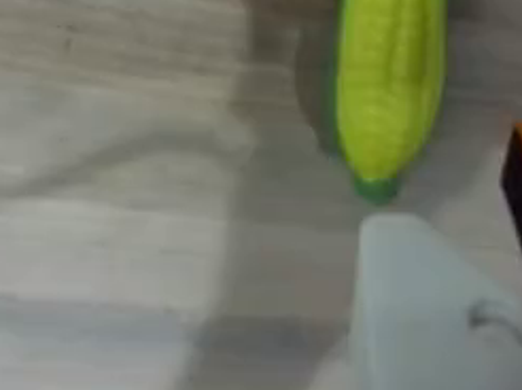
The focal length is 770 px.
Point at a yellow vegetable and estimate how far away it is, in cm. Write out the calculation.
Location: (391, 43)
Opposite edges: (338, 50), (446, 56)
Size in pixels = sqrt((446 - 338)**2 + (56 - 50)**2) = 108 px
Physical size ~ 3.3 cm
Distance = focal length * physical size / size in pixels = 770 * 3.3 / 108 = 23.5 cm
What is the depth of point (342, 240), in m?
0.281
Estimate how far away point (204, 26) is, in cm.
24.3
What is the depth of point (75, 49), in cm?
24.0
